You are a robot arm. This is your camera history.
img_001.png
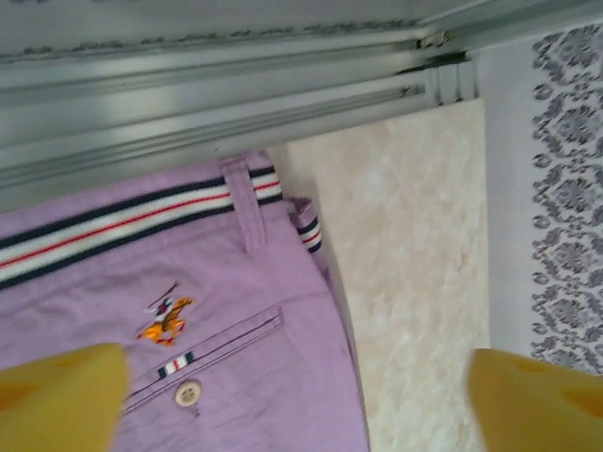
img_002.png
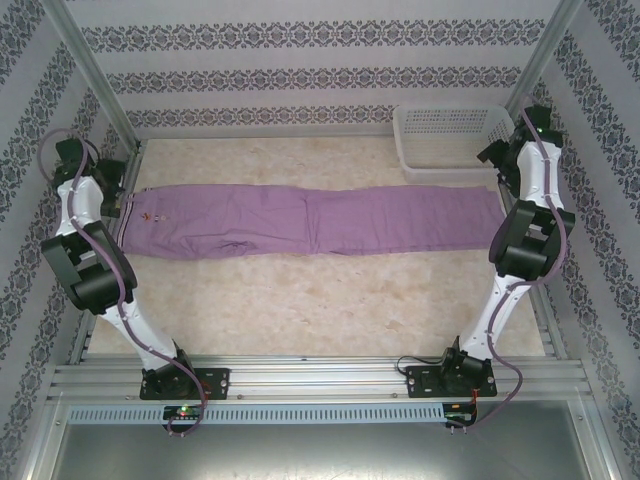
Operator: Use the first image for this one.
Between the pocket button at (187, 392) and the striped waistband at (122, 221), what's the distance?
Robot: 108 millimeters.
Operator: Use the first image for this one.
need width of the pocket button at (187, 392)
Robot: 15 millimeters.
